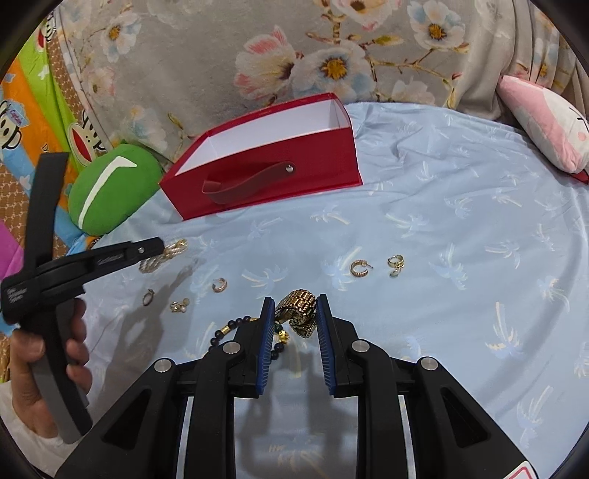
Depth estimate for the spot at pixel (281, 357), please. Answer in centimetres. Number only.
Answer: 16.6
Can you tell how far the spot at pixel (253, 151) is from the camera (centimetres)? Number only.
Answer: 29.1
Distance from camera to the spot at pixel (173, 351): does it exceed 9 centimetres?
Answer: yes
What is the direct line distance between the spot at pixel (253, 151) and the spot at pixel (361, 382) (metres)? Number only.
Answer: 0.299
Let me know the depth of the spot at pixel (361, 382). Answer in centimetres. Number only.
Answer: 6.1
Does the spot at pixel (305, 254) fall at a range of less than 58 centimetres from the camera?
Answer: yes
